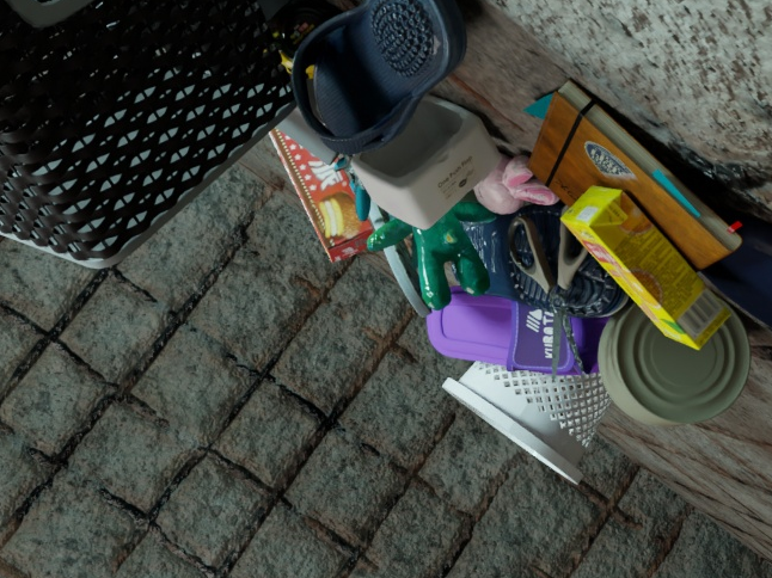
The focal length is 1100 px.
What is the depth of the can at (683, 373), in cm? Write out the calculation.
Endpoints: (598, 365), (750, 365)
Real size ~ 14.0 cm
Size in pixels = 750 - 598 = 152 px
Distance = focal length * real size / size in pixels = 1100 * 14.0 / 152 = 101.3 cm
